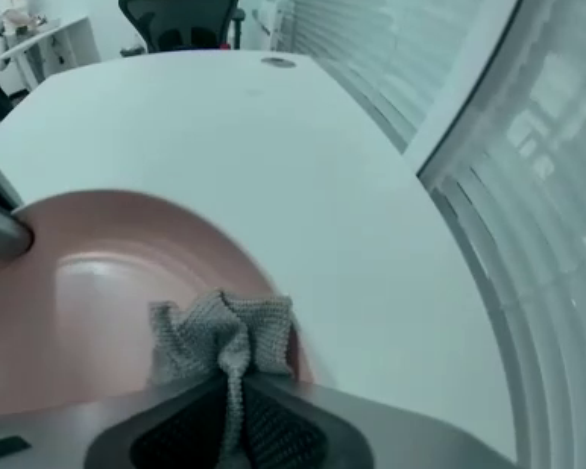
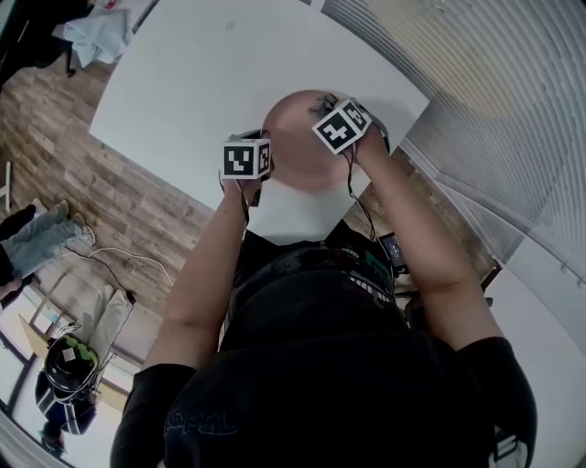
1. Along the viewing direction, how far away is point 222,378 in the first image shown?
9.0 centimetres
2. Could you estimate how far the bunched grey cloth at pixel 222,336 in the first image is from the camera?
10.3 centimetres
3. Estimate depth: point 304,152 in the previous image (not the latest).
22.3 centimetres
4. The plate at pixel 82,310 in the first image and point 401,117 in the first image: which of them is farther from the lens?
Point 401,117 in the first image
